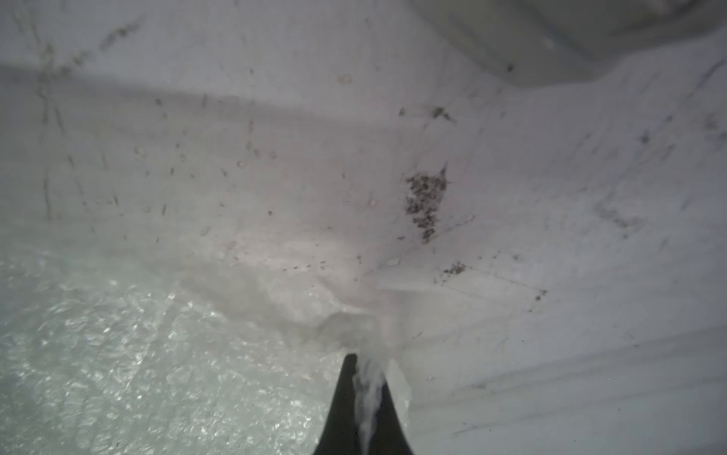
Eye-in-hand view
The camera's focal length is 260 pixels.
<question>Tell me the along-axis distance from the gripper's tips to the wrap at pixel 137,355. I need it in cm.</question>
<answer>2.3 centimeters.</answer>
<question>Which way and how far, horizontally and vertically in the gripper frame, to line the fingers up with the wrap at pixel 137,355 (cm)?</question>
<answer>11.1 centimeters to the left / 2.3 centimeters down.</answer>
